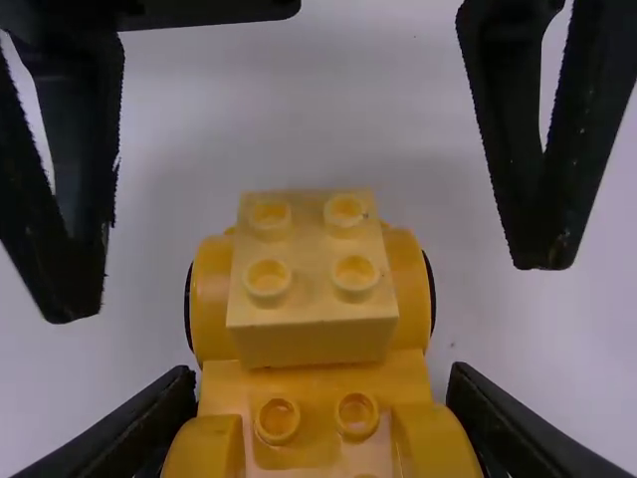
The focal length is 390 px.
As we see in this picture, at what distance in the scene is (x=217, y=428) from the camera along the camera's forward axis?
74 mm

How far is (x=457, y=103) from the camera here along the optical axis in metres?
0.188

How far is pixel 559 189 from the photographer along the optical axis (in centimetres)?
7.1

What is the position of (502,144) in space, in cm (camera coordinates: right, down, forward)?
(4.2, -2.3, 8.9)

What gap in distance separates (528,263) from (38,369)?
0.131m

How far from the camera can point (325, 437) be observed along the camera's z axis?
0.079 metres

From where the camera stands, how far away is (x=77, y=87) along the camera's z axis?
0.093 m

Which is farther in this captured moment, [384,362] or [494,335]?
[494,335]

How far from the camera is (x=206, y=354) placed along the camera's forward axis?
8.8 centimetres

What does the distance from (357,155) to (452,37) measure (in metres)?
0.124

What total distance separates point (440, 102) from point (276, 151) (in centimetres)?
8.5

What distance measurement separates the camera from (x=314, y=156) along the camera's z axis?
0.165 m

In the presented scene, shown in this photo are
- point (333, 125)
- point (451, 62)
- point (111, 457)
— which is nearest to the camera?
point (111, 457)

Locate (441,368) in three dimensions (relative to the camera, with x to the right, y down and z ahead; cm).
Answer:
(3.4, 3.5, 10.9)

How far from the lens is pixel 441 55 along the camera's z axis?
0.217 metres

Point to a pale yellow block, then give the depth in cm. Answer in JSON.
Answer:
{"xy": [310, 284], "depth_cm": 7.6}

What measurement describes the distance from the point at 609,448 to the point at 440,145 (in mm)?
119

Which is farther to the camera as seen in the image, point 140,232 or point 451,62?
point 451,62
